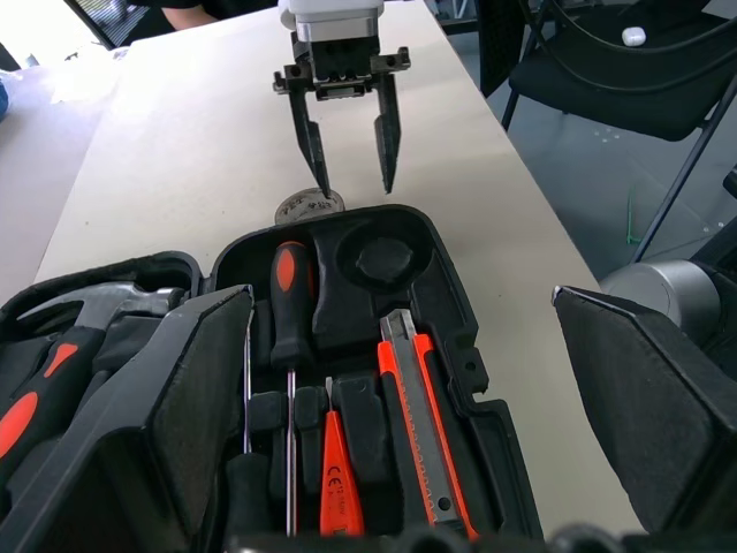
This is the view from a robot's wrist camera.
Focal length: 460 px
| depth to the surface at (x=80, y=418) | 6 centimetres. |
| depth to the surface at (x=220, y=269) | 28 centimetres. |
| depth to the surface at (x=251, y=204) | 36 centimetres. |
